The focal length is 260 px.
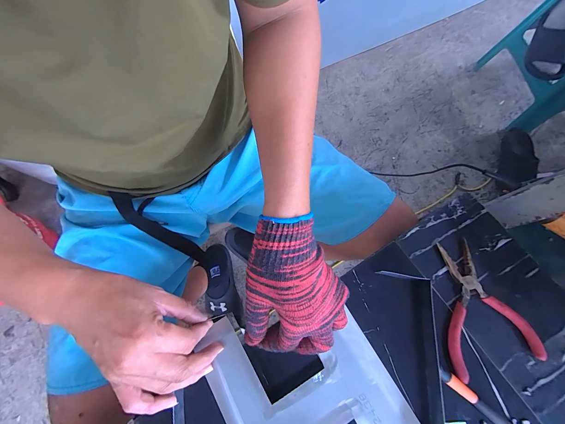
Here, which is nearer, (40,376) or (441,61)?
(40,376)

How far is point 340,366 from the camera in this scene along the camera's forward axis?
29.0 centimetres

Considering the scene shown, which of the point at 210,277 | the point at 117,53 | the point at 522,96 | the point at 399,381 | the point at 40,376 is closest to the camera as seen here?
the point at 117,53

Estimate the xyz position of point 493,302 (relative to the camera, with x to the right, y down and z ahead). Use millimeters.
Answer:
(243, 104, 296)

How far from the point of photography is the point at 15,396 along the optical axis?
2.640 feet

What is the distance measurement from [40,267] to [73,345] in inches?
7.32

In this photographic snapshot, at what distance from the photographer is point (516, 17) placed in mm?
1195

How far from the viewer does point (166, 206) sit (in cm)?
40.5

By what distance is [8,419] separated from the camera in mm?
786

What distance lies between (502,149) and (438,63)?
17.84 inches

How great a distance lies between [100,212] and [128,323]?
0.806ft

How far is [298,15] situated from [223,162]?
0.736 feet

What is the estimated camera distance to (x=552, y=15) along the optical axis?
795 millimetres

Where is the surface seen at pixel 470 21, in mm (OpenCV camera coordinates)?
(871, -882, 1190)

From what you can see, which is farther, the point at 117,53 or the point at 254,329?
the point at 254,329

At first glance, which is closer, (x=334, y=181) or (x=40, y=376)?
(x=334, y=181)

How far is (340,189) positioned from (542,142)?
114.1 centimetres

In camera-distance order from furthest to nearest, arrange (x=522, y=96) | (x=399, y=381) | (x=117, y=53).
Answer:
(x=522, y=96) > (x=399, y=381) > (x=117, y=53)

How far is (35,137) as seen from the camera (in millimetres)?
251

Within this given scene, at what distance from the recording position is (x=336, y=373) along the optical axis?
289 millimetres

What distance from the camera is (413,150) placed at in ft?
3.342

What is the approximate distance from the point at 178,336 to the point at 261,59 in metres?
0.293

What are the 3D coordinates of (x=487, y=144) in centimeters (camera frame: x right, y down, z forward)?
(80.8, -26.5, 101.2)
